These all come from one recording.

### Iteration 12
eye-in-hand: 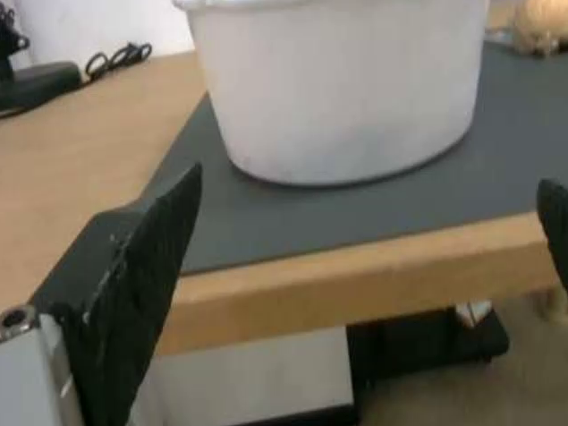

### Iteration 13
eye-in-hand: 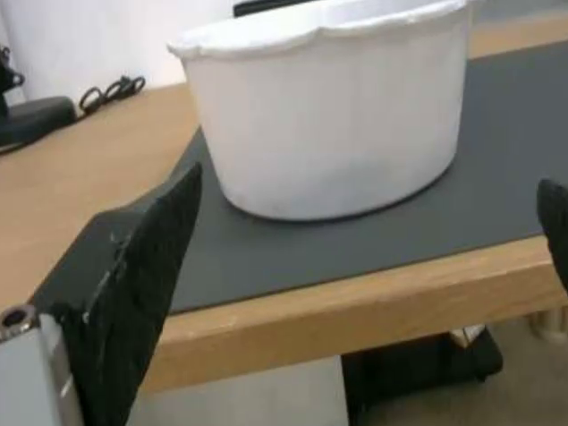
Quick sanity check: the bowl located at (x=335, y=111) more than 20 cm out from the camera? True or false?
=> True.
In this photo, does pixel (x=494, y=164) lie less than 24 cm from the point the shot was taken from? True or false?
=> False.
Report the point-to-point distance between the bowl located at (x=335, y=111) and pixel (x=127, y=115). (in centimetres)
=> About 53.2 cm.
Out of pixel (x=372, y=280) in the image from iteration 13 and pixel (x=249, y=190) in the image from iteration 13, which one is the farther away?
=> Pixel (x=249, y=190) in the image from iteration 13.
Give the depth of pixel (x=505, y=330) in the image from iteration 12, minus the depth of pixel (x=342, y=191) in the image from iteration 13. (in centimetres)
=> 95.0 cm.
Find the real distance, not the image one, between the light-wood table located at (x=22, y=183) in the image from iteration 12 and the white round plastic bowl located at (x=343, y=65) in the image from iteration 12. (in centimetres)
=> About 32.2 cm.
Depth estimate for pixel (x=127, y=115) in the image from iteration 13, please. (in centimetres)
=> About 71.7 cm.
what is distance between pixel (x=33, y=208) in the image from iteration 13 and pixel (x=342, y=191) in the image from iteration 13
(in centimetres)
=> About 32.4 cm.
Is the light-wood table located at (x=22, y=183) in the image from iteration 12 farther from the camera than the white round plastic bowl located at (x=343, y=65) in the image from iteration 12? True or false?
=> True.
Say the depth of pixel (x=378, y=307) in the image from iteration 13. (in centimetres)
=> About 25.3 cm.
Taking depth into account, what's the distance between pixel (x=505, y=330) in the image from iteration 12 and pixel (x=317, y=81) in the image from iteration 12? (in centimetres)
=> About 122.3 cm.
